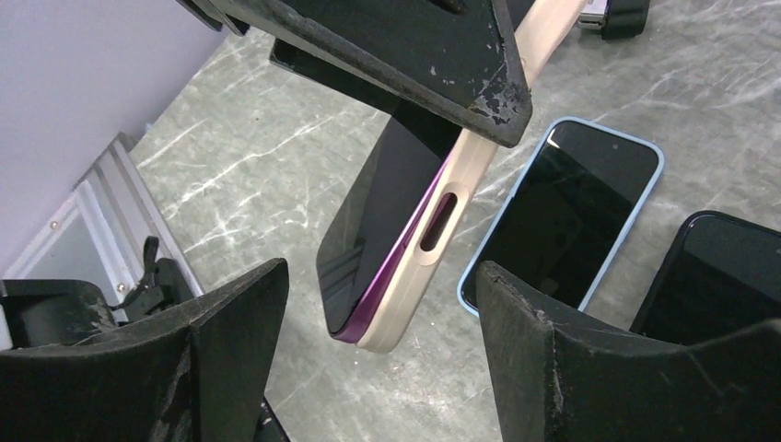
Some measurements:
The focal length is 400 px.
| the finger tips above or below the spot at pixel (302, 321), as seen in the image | Above. |
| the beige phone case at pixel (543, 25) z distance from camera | 111 mm. |
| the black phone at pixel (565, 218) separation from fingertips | 160 mm. |
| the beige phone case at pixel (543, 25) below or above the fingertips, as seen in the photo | Above. |
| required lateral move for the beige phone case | Right. |
